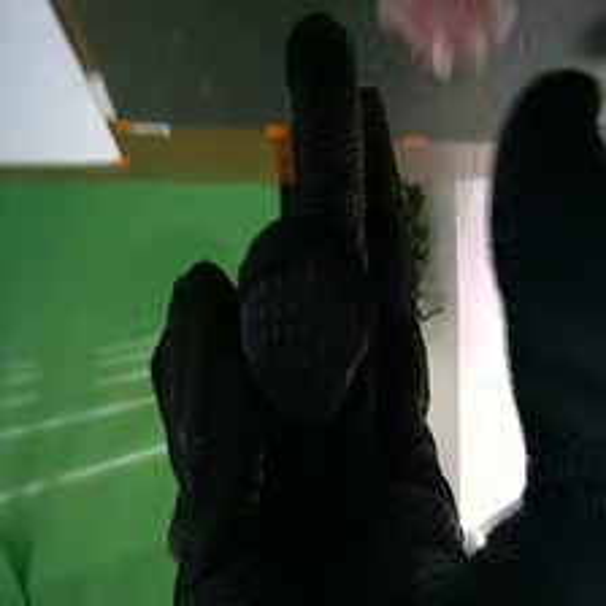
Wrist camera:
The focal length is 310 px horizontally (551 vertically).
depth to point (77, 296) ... 105 centimeters.
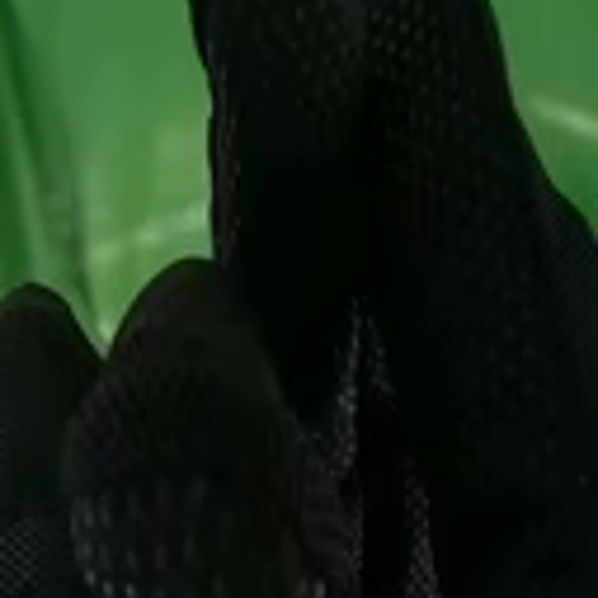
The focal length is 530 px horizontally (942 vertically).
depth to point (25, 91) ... 125 centimeters.
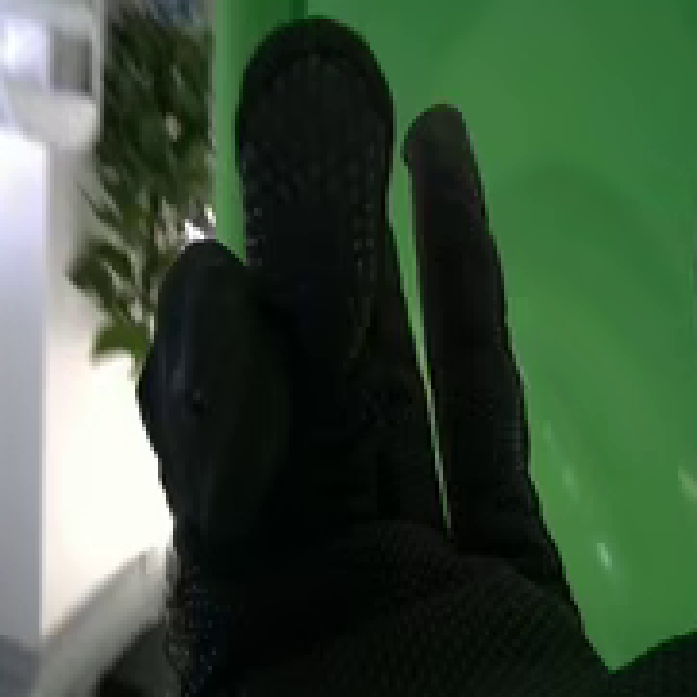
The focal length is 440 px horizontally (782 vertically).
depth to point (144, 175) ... 265 centimeters.
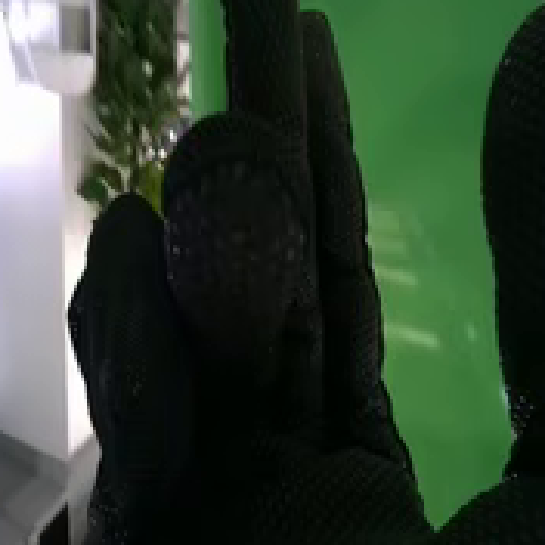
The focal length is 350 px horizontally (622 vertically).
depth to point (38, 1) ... 223 centimeters.
